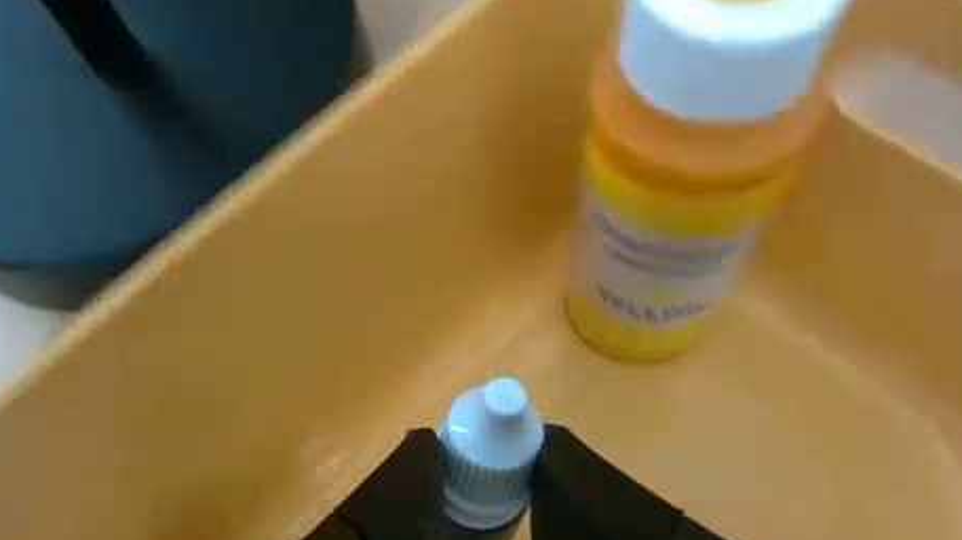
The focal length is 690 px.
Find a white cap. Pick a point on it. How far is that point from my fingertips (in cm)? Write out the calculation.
Where the fingertips would meet: pixel (487, 466), depth ≈ 11.0 cm
White cap: pixel (714, 55), depth ≈ 8.6 cm
Forward = object depth − fingertip depth = 8.6 − 11.0 = -2.4 cm
Right of the fingertips ≈ 2.6 cm
Down from the fingertips ≈ -5.6 cm
Distance = √(forward² + right² + down²) = √((-2.4)² + 2.6² + (-5.6)²) = 6.6 cm
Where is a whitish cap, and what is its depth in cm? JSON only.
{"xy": [490, 450], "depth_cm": 9.6}
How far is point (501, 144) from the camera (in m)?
0.136
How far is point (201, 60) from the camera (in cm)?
19.4
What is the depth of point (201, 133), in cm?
18.3
